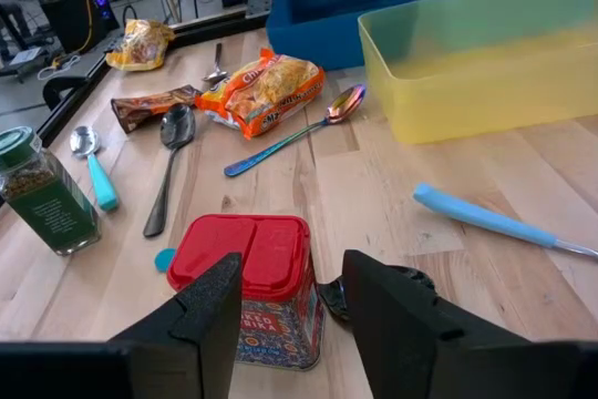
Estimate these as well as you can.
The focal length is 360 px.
Suppose the robot picks up the orange noodle packet at (268, 90), then the green-capped herb jar. Which way does its hand move between the picks, right or left?
left
Which would survive longer if the image were gradually cropped from the right: the green-capped herb jar or the orange noodle packet at (268, 90)?
the green-capped herb jar
